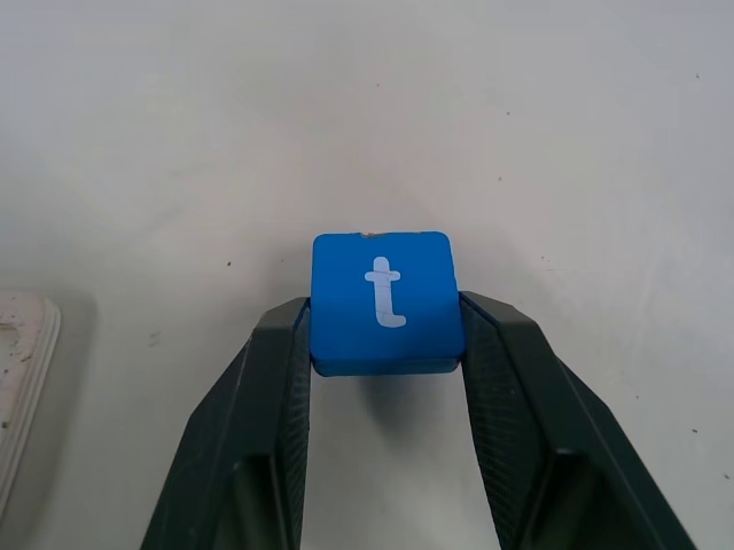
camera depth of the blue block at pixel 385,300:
10 centimeters
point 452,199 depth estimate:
14 centimeters
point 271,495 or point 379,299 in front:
point 271,495
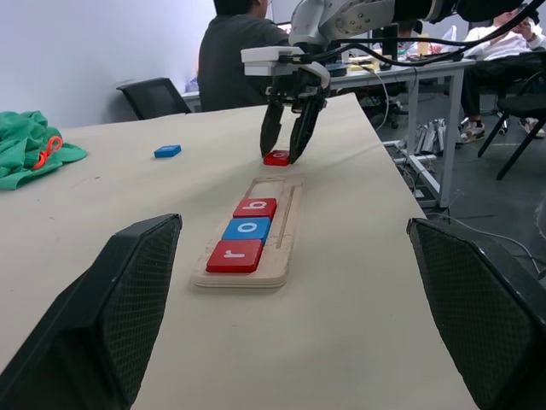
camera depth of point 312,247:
23 centimeters
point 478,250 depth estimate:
7 centimeters
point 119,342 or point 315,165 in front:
point 119,342
